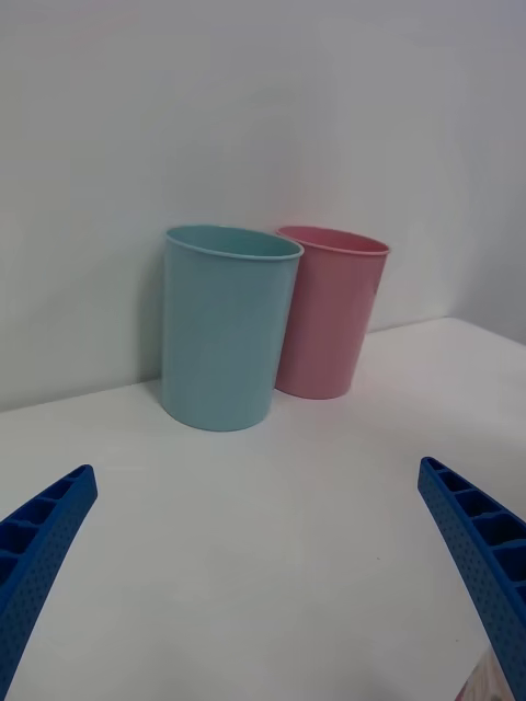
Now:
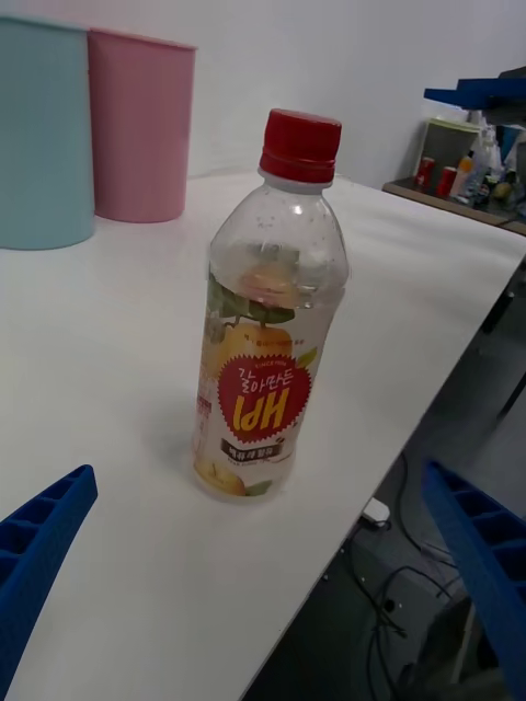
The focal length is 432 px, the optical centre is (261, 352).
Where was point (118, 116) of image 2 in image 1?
[311, 310]
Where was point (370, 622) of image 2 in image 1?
out of view
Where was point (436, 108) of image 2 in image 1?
out of view
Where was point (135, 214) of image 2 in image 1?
[309, 390]
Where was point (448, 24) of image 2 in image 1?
out of view
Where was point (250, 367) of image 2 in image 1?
out of view
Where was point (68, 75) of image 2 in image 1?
[282, 292]
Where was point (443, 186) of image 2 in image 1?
out of view
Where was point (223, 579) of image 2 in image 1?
out of view
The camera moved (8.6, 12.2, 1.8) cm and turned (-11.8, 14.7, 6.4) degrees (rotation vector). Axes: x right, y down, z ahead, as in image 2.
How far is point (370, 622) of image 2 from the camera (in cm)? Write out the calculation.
Same point in image 1: out of view, so can't triangulate
Estimated depth ≈ 100.5 cm
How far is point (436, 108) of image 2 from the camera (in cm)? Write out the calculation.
Same point in image 1: out of view, so can't triangulate
Estimated depth ≈ 169.0 cm
